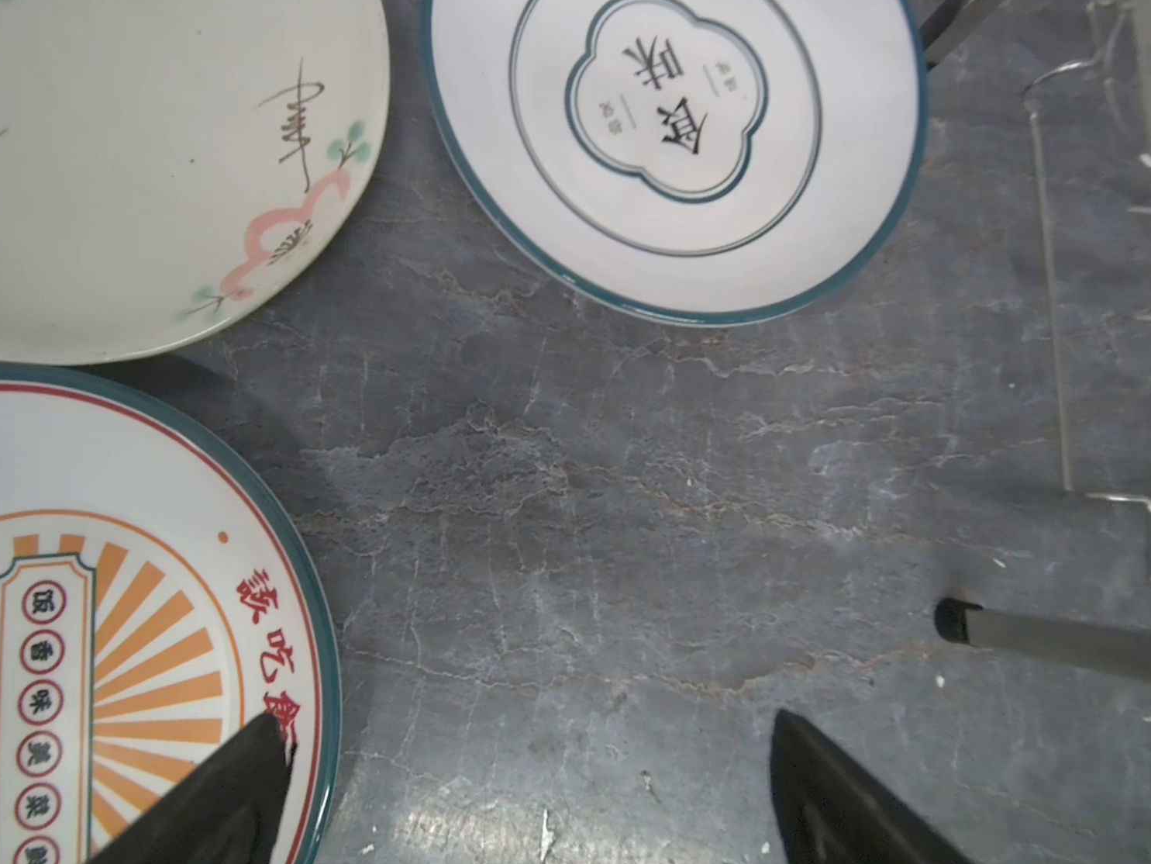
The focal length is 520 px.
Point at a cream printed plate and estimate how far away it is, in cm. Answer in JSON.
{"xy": [683, 116], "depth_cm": 21.5}
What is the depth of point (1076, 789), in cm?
20.7
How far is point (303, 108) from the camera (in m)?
0.190
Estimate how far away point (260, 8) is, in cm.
19.3
